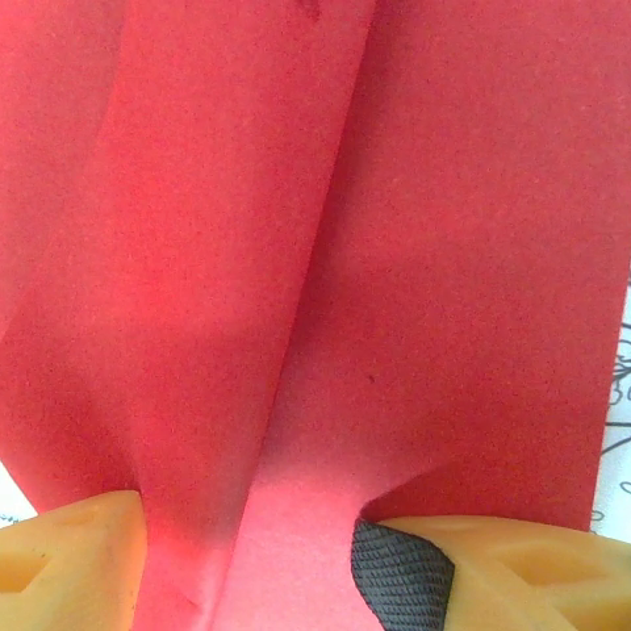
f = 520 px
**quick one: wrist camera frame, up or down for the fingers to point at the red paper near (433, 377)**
up

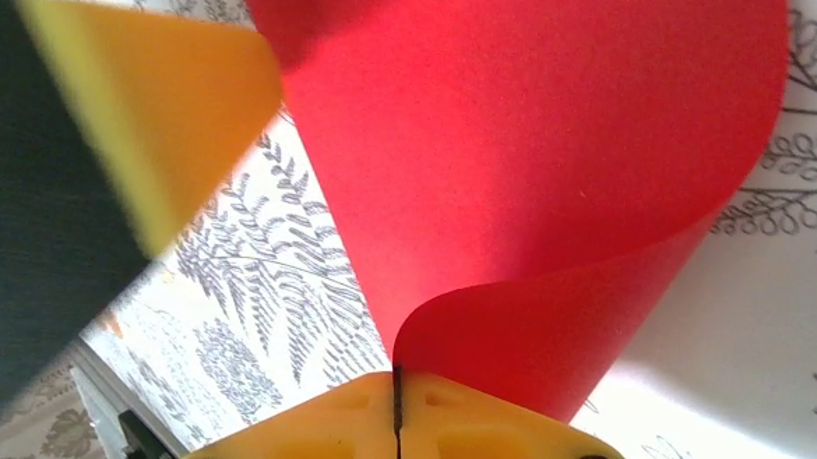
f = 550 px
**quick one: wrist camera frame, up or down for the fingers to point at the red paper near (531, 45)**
up

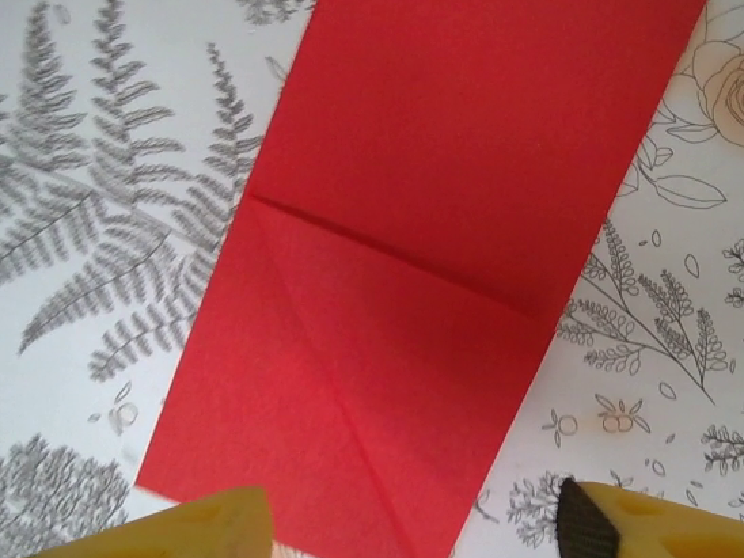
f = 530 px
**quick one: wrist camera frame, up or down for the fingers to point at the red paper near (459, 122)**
up

